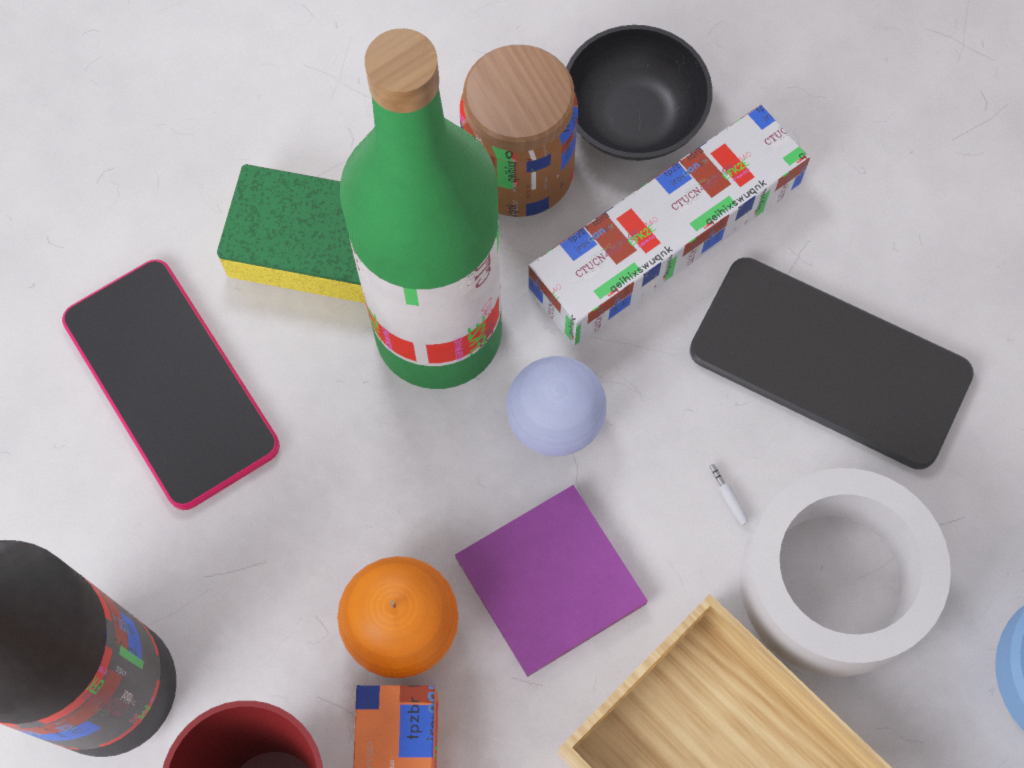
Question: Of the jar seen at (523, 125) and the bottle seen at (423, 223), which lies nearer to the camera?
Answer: the bottle

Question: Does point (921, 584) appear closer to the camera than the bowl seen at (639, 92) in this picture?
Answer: yes

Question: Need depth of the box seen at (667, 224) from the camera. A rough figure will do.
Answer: about 88 cm

